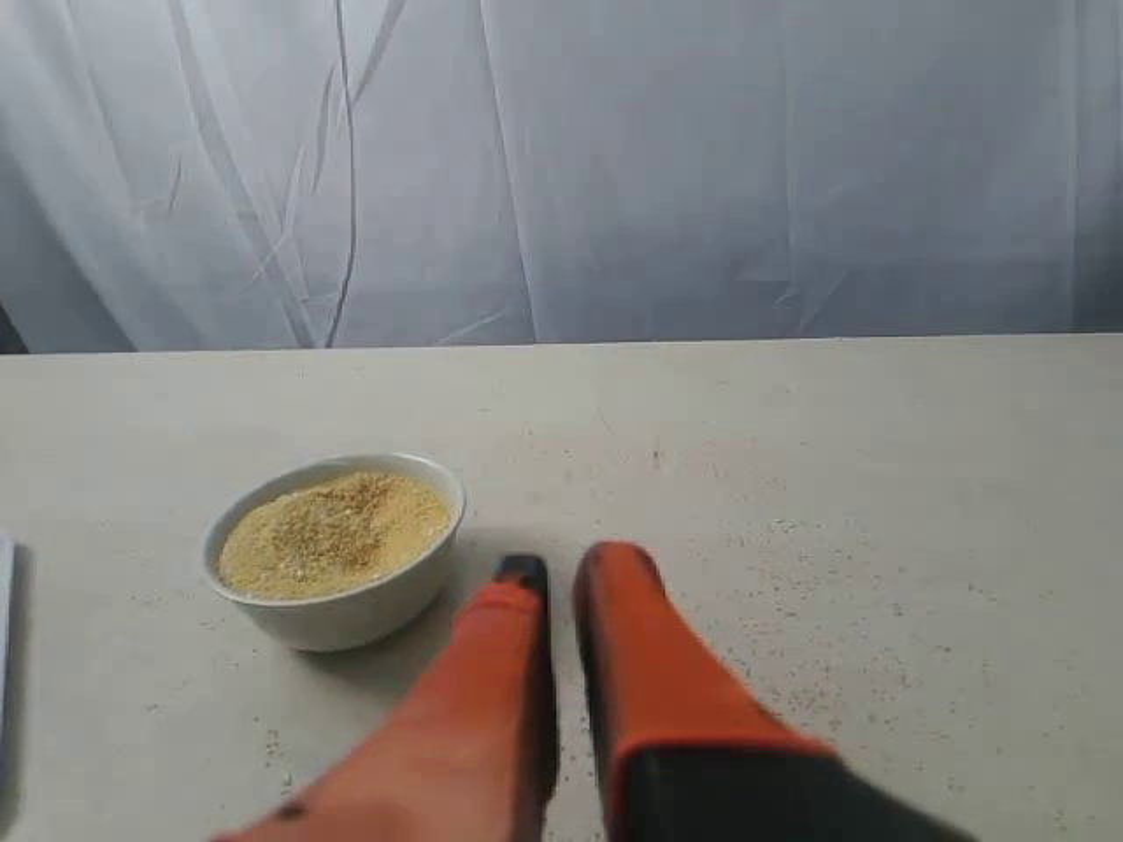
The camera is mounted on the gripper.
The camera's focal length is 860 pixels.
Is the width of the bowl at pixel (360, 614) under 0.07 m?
nope
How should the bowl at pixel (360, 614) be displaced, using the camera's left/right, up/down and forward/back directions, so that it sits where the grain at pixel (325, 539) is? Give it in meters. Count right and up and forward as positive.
-0.029, +0.024, +0.051
